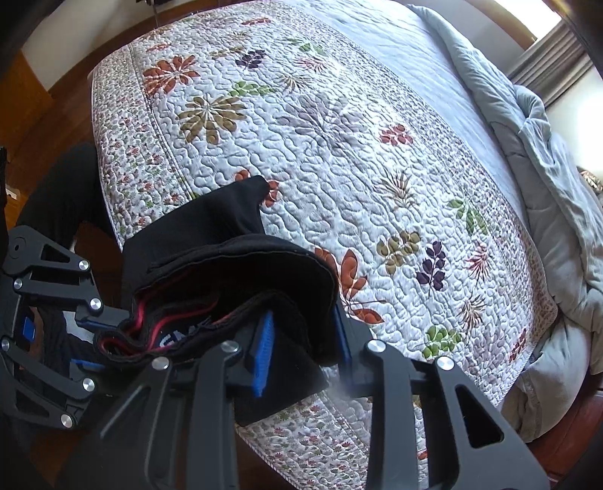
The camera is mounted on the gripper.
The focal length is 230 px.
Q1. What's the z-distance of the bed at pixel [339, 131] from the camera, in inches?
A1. 15.7

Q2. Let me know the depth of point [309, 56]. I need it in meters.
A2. 0.458

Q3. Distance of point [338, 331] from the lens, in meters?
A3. 0.090

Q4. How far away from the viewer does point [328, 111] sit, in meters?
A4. 0.406

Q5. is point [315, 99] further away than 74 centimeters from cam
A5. No.

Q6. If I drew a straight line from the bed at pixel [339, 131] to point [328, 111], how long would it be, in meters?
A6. 0.056

